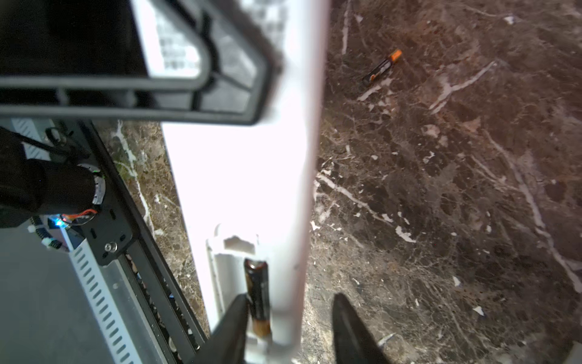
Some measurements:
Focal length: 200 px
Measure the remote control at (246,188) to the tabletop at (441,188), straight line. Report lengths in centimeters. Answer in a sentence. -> The actual distance between the remote control at (246,188) and the tabletop at (441,188) is close to 21.4cm.
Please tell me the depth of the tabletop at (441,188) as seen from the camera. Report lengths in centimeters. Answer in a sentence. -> The depth of the tabletop at (441,188) is 20.1cm.
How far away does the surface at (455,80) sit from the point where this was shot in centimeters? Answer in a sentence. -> From the viewpoint of this photo, the surface at (455,80) is 20.6cm away.
